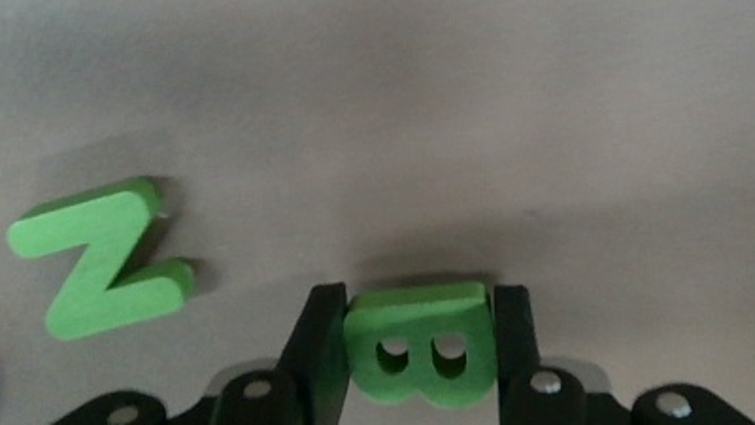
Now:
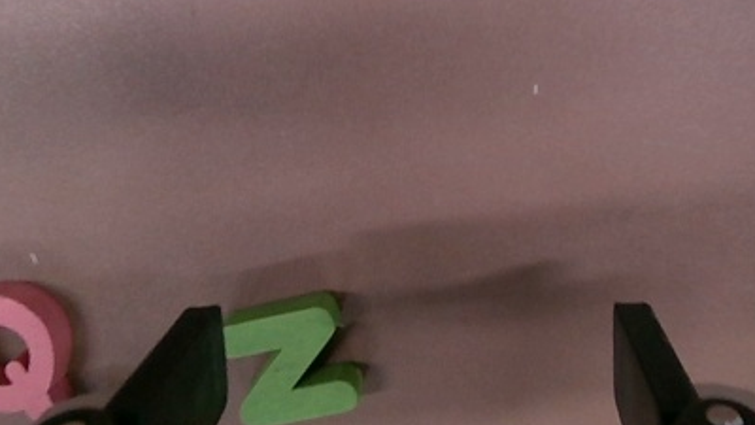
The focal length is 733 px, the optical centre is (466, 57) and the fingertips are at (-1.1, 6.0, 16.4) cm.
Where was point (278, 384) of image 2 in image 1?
[88, 285]
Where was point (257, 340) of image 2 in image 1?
[61, 235]
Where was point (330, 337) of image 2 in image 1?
[146, 228]
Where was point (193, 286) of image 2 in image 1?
out of view
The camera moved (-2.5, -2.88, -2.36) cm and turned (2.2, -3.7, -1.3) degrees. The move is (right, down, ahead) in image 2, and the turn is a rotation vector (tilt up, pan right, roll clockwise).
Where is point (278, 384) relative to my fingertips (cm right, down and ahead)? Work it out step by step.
Same point in image 1: (88, 285)
Lens distortion: small
Corrected for the turn = (88, 285) rotated by (-2.2, 3.7, 1.3) degrees = (137, 301)
Disparity in x = 137 - 278 = -141 px
Pixels from centre = 137 - 466 = -329 px
Depth = (focal length * move right - pixels from centre * move ahead) / disparity = (733 * (-2.5) - (-329) * (-2.36)) / (-141) = (-1832.5 - 776.44) / (-141) = -2608.94 / (-141) = 18.5 cm
Right of the camera = (x - centre x) * depth / focal length = (278 - 466) * 18.5 / 733 = -4.7 cm
Down from the camera = (y - centre y) * depth / focal length = (384 - 57) * 18.5 / 733 = 8.3 cm
Offset = (right, down, depth) - fingertips = (-4.7, 8.3, 18.5) - (-1.1, 6.0, 16.4) = (-3.6, 2.3, 2.1) cm
If I closed now, would that point be between the fingertips? no
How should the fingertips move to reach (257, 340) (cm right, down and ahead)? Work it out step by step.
Same point in image 1: (61, 235)
Lens distortion: small
Corrected for the turn = (61, 235) rotated by (-2.2, 3.7, 1.3) degrees = (113, 250)
Disparity in x = 113 - 257 = -144 px
Pixels from centre = 113 - 466 = -353 px
Depth = (focal length * move right - pixels from centre * move ahead) / disparity = (733 * (-2.5) - (-353) * (-2.36)) / (-144) = (-1832.5 - 833.08) / (-144) = -2665.58 / (-144) = 18.5 cm
Right of the camera = (x - centre x) * depth / focal length = (257 - 466) * 18.5 / 733 = -5.3 cm
Down from the camera = (y - centre y) * depth / focal length = (340 - 57) * 18.5 / 733 = 7.1 cm
Offset = (right, down, depth) - fingertips = (-5.3, 7.1, 18.5) - (-1.1, 6.0, 16.4) = (-4.2, 1.1, 2.1) cm
If I closed now, would that point be between the fingertips? no
